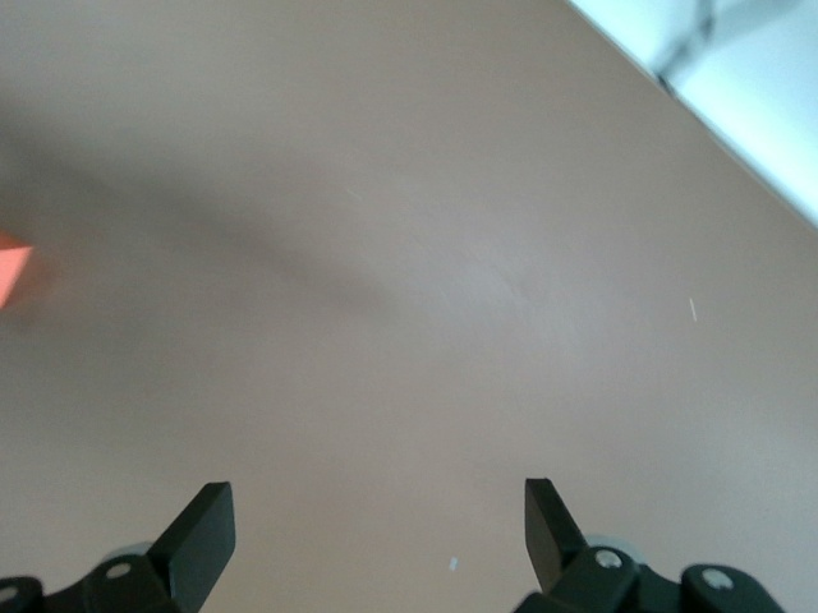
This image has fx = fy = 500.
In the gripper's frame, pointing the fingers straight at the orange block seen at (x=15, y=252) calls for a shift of 31.1 cm left and 7.8 cm up.
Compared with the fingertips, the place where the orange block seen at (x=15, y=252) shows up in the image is higher.
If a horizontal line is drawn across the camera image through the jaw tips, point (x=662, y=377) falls above it.
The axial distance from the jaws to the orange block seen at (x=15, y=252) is 25.0 cm.
